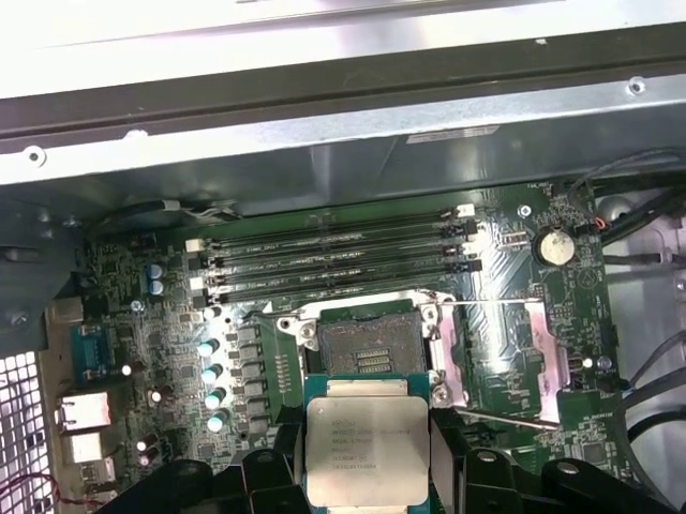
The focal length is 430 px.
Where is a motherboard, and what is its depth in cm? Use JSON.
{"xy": [475, 289], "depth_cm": 24.8}
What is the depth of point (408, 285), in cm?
24.5
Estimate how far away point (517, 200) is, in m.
0.25
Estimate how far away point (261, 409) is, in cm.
23.6
